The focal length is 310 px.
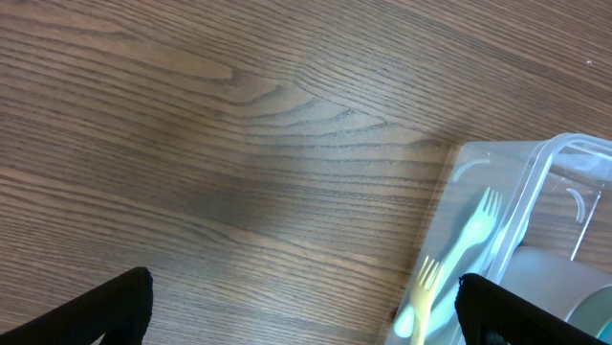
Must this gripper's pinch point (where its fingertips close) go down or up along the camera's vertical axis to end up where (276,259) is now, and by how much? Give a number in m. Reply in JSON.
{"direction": "down", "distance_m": 0.041}

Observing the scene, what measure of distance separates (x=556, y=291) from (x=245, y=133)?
26.6 cm

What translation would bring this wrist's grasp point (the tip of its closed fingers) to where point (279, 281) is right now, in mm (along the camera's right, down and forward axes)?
(-24, 61, 179)

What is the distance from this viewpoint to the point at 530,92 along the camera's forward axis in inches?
10.90

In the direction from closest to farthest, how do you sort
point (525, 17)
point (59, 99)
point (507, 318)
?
point (507, 318)
point (59, 99)
point (525, 17)

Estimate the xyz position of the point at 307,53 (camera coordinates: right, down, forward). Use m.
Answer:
(0.000, -0.095, 0.246)

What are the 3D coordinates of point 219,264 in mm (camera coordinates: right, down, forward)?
(-75, 78, 265)

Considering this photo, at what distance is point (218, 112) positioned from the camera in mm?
244

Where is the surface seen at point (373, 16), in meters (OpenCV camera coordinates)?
(0.053, -0.126, 0.248)

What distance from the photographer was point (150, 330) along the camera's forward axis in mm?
267

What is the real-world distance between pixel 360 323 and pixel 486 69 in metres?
0.256

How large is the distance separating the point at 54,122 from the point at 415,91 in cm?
28.4

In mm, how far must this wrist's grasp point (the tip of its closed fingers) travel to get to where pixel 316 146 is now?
174

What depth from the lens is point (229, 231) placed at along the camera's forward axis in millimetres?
261

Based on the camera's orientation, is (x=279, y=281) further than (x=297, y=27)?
Yes

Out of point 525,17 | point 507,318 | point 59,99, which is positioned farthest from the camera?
point 525,17

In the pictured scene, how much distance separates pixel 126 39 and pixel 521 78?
0.328 m

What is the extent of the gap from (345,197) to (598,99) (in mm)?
256

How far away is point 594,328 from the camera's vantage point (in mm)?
199

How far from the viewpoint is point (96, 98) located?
23.1 cm

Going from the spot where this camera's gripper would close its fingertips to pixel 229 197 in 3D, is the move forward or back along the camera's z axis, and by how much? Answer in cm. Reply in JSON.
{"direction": "forward", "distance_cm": 16.1}

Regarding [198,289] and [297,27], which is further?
[198,289]

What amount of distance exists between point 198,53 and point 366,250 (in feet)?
0.709

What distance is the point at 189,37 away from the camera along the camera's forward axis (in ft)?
0.763

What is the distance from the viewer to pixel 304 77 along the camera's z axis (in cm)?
24.9

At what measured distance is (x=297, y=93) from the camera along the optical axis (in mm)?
250

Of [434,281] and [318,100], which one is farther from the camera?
[434,281]
